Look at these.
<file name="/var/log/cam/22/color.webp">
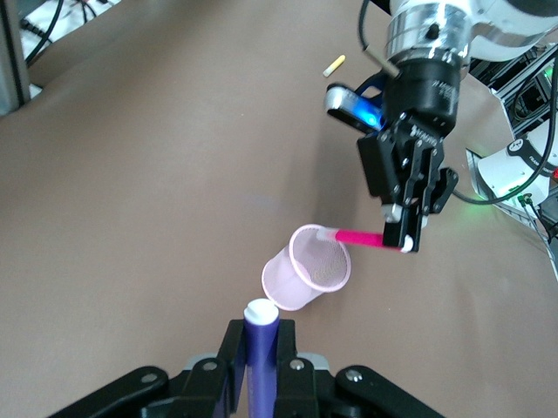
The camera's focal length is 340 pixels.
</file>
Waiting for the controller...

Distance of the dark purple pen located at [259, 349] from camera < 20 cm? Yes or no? Yes.
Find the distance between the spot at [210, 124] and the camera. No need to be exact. 59 cm.
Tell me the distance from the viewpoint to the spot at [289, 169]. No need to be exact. 63 cm.
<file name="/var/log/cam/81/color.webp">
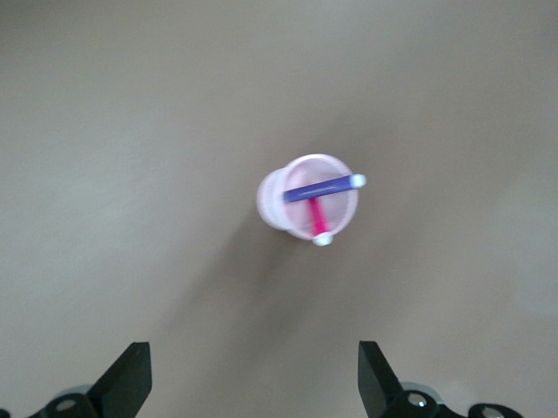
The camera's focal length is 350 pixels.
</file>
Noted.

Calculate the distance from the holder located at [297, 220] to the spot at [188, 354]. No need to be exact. 22 cm.
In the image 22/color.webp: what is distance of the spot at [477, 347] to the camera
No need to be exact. 61 cm.
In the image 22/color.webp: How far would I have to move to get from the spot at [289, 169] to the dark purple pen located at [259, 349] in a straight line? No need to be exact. 50 cm.
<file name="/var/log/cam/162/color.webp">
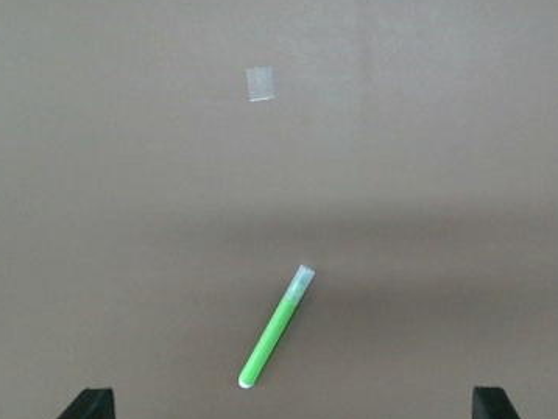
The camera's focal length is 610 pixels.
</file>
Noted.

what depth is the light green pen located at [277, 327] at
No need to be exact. 59 cm.
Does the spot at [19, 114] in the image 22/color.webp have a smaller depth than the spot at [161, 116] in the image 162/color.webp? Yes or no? Yes.
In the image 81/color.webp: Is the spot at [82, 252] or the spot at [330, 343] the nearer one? The spot at [82, 252].
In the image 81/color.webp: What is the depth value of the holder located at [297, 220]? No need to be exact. 39 cm.
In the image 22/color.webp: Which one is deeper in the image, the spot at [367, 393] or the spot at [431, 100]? The spot at [431, 100].
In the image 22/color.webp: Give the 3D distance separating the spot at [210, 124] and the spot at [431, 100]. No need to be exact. 39 cm.
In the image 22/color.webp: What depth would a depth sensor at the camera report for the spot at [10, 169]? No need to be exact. 41 cm.
